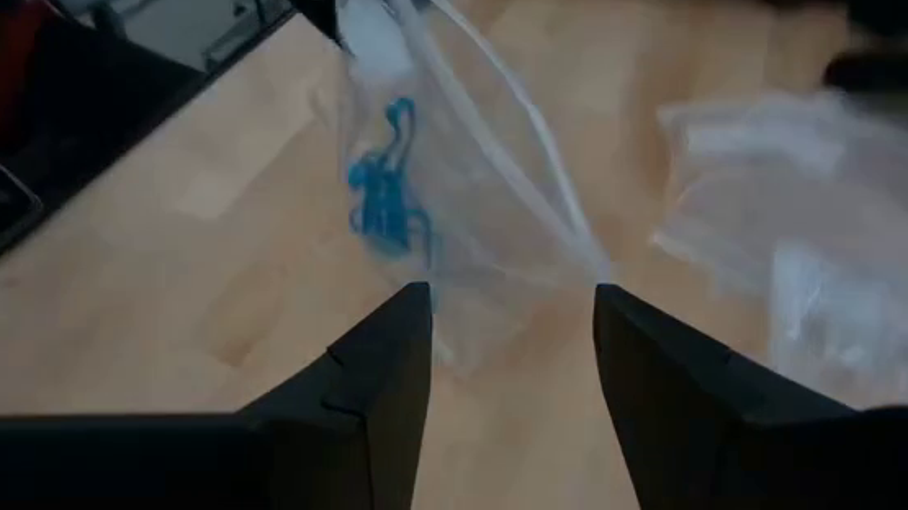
### how far is the hand from the bag @ (509, 259) at the finger tips
Round it. Tell me briefly.
approx 0.18 m

